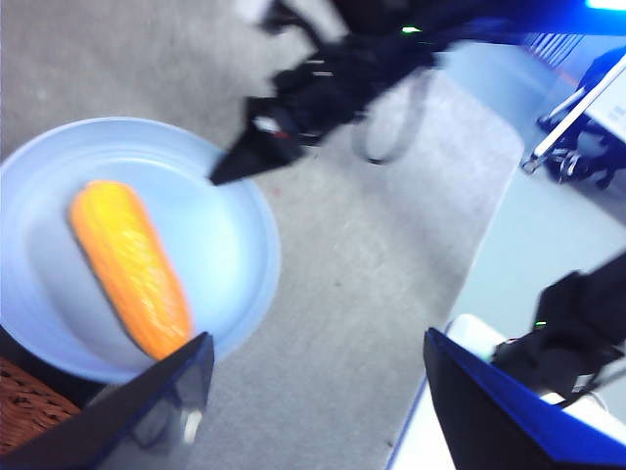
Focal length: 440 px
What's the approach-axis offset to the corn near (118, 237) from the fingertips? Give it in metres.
0.181 m
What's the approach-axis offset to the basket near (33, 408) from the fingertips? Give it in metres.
0.118 m
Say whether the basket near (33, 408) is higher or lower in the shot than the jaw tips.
lower
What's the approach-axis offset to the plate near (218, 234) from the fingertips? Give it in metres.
0.285 m
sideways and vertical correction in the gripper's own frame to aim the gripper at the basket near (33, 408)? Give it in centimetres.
left: 18.1 cm / down: 12.9 cm
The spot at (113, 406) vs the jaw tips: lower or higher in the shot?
lower
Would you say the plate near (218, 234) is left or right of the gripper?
left
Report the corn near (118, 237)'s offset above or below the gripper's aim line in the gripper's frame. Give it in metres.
down: 0.037 m
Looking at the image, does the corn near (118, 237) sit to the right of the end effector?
no
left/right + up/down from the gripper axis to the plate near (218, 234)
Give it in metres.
left: 0.096 m / down: 0.074 m
